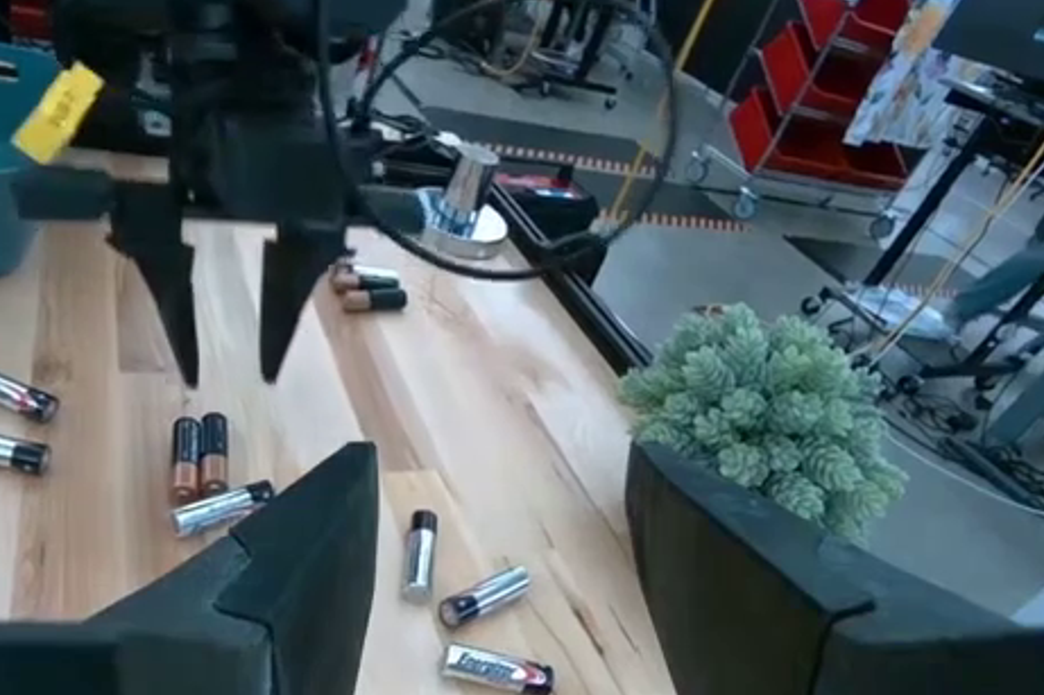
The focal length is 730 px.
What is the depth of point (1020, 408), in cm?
257.5
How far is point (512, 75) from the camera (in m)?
4.720
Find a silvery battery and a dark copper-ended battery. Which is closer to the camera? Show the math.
Silvery battery: at (488, 666), depth ≈ 31.7 cm
Dark copper-ended battery: at (216, 424), depth ≈ 38.6 cm
Comparison: 31.7 < 38.6
Closer to the camera: silvery battery
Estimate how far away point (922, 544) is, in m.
2.103
